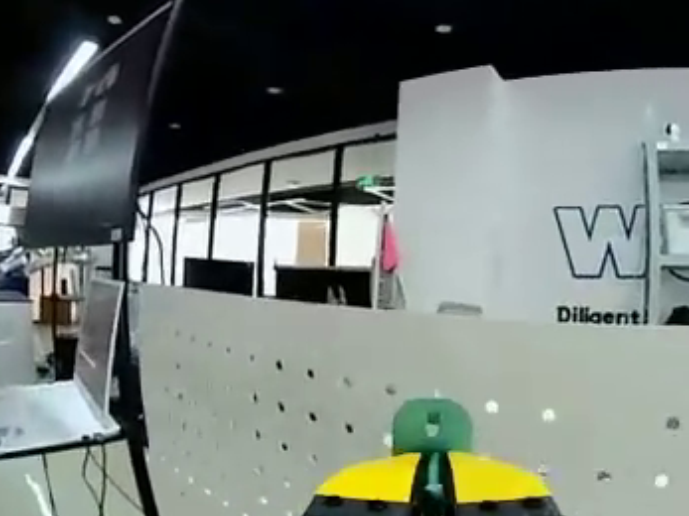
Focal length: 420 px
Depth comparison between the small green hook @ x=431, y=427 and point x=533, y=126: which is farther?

Point x=533, y=126 is more distant.

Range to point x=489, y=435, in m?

0.163 m, roughly.

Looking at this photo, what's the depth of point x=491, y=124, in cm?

Somewhere near 254.7 cm.

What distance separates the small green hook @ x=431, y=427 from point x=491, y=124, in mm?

About 2763 mm apart.

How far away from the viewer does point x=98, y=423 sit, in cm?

Point x=98, y=423 sits about 60.6 cm away.

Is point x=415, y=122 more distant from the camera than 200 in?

no

